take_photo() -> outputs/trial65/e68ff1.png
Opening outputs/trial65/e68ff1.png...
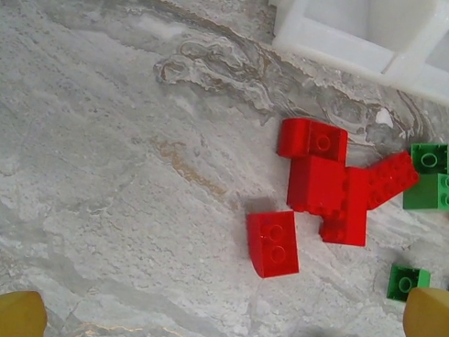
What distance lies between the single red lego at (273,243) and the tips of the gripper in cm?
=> ~18.5 centimeters
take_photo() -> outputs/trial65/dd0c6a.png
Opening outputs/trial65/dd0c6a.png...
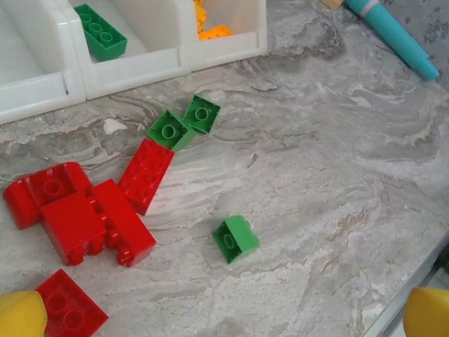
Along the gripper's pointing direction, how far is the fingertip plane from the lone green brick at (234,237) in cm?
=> ~17.9 centimeters
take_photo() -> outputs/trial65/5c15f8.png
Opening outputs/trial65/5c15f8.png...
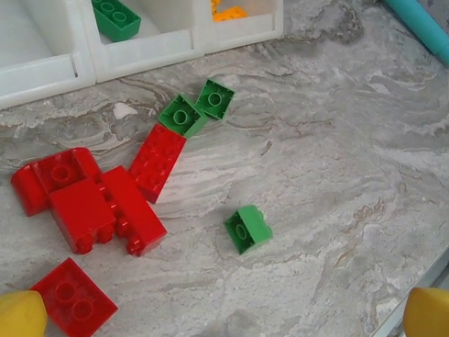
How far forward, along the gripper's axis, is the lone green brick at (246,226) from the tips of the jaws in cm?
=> ~17.4 centimeters
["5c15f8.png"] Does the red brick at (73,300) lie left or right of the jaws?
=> left
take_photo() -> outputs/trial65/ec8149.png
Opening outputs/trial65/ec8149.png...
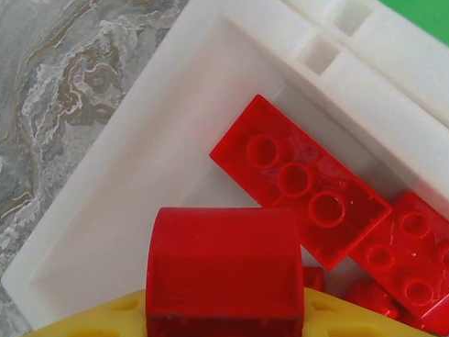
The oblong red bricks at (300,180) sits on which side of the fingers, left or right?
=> right
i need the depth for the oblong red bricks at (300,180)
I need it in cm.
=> ~13.3 centimeters
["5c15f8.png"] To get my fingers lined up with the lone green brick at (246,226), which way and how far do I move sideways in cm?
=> right 2.0 centimeters
